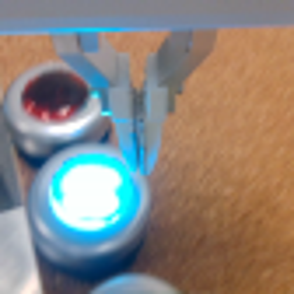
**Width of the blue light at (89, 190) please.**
4.3 cm

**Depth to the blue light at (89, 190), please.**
19.6 cm

